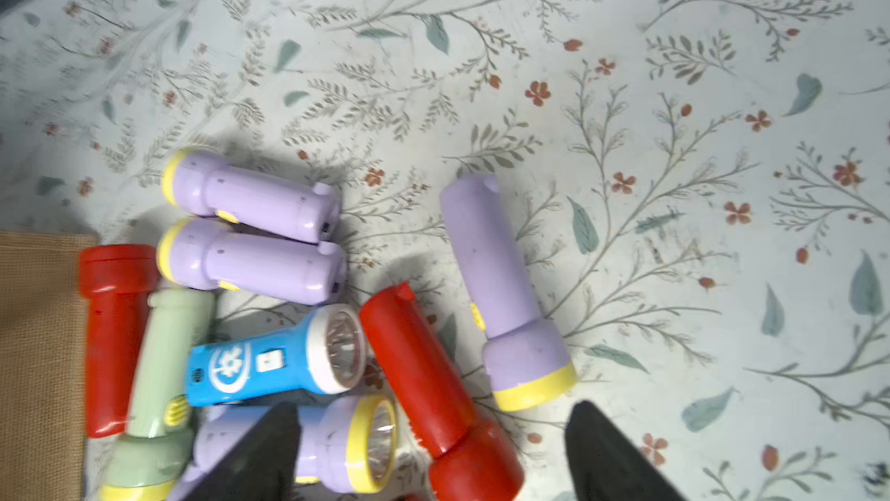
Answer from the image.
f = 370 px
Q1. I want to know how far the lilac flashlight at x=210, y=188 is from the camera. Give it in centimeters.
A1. 26 cm.

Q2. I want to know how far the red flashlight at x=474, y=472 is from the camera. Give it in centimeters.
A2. 19 cm.

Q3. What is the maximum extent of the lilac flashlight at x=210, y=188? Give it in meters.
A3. 0.13 m.

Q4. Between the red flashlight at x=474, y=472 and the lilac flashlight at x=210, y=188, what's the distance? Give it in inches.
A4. 9 in.

